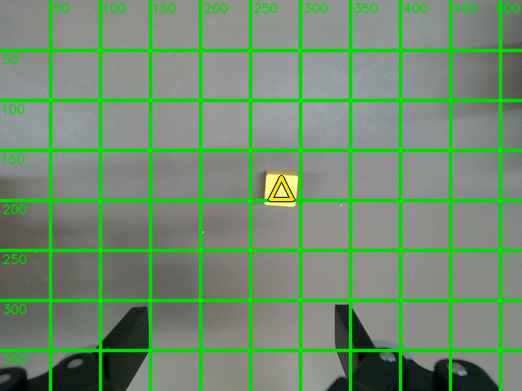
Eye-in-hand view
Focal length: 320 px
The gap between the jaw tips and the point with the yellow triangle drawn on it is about 34 centimetres.
